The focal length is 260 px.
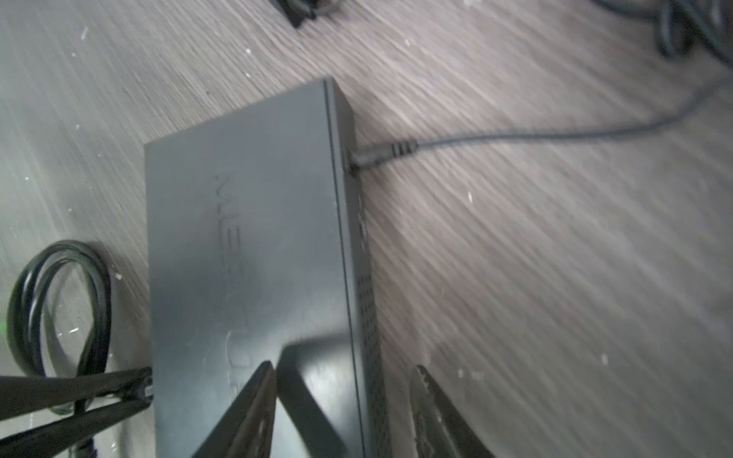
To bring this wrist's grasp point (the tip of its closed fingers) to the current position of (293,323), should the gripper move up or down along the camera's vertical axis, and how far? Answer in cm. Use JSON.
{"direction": "up", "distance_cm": 1.9}

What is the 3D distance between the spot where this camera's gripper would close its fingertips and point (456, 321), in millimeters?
46

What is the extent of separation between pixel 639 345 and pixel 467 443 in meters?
0.071

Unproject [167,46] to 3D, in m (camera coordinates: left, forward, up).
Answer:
(0.118, 0.165, 0.112)

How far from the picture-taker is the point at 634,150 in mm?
86

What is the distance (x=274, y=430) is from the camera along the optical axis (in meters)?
0.093

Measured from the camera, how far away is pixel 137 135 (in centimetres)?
17.0

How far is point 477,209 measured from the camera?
10.1 cm

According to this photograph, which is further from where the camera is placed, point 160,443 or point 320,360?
point 160,443

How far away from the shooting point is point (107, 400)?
5.55 inches

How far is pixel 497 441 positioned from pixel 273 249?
108 millimetres

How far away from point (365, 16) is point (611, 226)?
12.8 centimetres

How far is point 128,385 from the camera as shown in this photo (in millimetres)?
135

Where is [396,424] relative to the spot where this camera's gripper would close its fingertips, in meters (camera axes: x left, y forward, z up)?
(-0.019, 0.011, -0.024)

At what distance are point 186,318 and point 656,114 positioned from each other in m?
0.191

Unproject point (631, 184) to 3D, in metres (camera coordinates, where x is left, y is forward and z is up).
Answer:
(-0.094, 0.086, 0.015)

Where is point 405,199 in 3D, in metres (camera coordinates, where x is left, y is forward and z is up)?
(-0.023, 0.110, 0.013)

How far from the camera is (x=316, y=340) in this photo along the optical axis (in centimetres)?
9.1

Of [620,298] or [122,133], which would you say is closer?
[620,298]

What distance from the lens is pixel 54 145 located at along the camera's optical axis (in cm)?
20.2

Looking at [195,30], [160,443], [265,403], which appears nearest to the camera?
[265,403]

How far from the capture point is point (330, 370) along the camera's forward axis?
0.088m

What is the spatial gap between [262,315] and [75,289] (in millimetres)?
181

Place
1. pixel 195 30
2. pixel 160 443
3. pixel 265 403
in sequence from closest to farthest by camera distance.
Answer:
pixel 265 403 < pixel 160 443 < pixel 195 30

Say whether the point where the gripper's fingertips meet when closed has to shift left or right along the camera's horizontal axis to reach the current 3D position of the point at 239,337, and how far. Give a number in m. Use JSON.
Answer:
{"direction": "left", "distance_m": 0.044}

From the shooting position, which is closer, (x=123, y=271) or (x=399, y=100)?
(x=399, y=100)

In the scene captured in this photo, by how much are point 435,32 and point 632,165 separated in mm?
86
